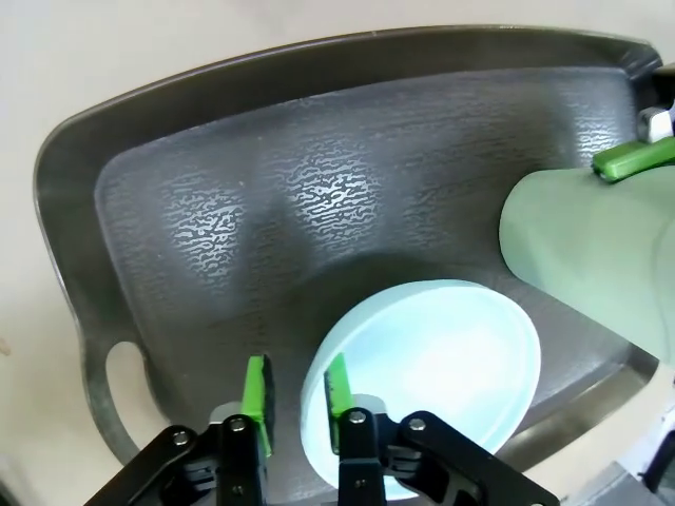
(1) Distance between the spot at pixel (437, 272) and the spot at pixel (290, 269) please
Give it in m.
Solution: It's about 0.076 meters.
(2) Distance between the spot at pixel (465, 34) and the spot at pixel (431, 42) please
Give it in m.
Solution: It's about 0.017 meters.
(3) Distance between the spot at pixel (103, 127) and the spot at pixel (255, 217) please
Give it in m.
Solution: It's about 0.079 meters.
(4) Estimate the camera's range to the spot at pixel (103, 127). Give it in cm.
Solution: 13.2 centimeters or so.
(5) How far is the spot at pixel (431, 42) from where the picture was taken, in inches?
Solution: About 5.7 inches.
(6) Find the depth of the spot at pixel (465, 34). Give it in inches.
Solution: Somewhere near 5.6 inches.
